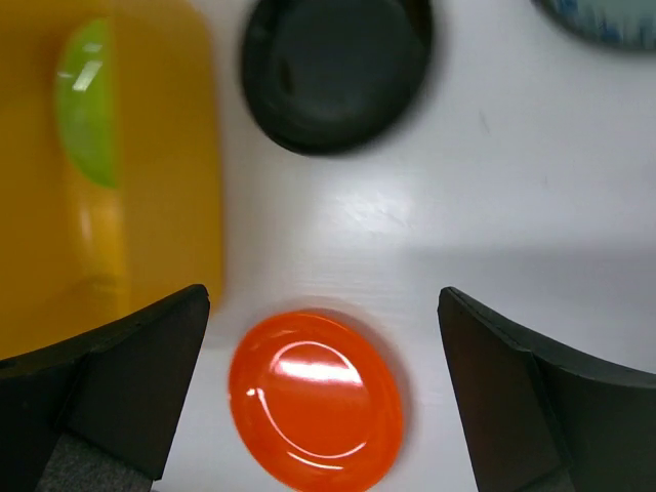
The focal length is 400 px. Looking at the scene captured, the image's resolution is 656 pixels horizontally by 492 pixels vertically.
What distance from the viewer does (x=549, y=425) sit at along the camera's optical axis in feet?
0.233

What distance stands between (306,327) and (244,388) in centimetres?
8.6

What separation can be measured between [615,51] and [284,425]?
350mm

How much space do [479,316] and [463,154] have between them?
18.4 centimetres

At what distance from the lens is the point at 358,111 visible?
28.6cm

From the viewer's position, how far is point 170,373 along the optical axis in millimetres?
117

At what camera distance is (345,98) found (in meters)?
0.290

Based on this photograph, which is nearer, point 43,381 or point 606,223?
point 43,381

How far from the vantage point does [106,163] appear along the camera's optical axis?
351 mm

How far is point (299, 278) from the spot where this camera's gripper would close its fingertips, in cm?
17.6

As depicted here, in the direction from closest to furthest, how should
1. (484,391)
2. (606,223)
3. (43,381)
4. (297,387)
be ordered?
(43,381), (484,391), (606,223), (297,387)

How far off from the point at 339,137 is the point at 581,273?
0.596ft

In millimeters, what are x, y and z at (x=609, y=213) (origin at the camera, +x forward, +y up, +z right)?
(241, 18, 165)

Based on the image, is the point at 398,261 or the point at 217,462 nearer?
the point at 398,261

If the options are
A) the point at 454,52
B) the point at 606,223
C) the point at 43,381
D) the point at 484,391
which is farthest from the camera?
the point at 454,52

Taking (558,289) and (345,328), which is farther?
(345,328)

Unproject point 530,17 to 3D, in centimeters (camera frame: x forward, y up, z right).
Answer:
(24.7, 14.0, 12.0)

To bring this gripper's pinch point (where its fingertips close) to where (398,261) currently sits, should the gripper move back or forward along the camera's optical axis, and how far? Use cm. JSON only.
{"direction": "forward", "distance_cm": 14.2}

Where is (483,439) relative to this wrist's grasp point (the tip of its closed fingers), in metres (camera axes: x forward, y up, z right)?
(-0.046, -0.032, 0.044)

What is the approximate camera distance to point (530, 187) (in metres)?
0.255

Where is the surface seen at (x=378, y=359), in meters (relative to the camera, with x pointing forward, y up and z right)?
(0.290, -0.084, 0.030)

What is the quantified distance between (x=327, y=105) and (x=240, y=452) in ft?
1.018

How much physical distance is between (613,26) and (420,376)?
25.0 centimetres

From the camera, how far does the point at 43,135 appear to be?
15.04 inches

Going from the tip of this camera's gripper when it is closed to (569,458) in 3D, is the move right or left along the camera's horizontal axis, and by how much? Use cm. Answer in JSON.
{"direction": "right", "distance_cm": 4.4}

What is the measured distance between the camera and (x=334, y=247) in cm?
30.9

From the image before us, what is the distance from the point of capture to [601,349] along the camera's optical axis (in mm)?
248
